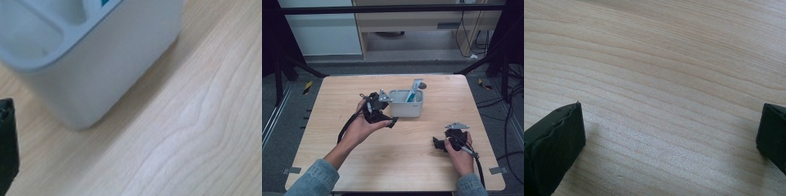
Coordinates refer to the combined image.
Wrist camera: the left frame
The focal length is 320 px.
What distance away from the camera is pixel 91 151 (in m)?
0.261

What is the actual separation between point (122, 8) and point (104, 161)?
0.418 ft

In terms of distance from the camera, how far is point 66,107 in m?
0.222

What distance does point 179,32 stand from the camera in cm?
28.9

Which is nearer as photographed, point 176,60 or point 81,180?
point 81,180

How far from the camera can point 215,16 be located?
0.308m

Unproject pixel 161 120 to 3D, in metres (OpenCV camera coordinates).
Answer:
(0.025, 0.019, 0.267)

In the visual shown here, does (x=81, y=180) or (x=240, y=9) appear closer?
(x=81, y=180)

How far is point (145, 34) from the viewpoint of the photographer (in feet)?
0.765

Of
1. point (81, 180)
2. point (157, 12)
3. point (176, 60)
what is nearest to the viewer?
point (157, 12)

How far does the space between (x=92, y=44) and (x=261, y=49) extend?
0.174 metres

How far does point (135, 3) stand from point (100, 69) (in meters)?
0.048

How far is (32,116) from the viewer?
279 mm

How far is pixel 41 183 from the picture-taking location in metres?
0.253

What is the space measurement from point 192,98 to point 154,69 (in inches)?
1.72

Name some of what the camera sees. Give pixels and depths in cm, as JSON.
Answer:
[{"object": "holder", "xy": [100, 43], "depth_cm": 19.0}]

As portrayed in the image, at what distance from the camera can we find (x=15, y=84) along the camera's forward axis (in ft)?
0.968

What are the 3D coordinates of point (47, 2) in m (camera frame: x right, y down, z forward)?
(-0.061, -0.070, 0.226)
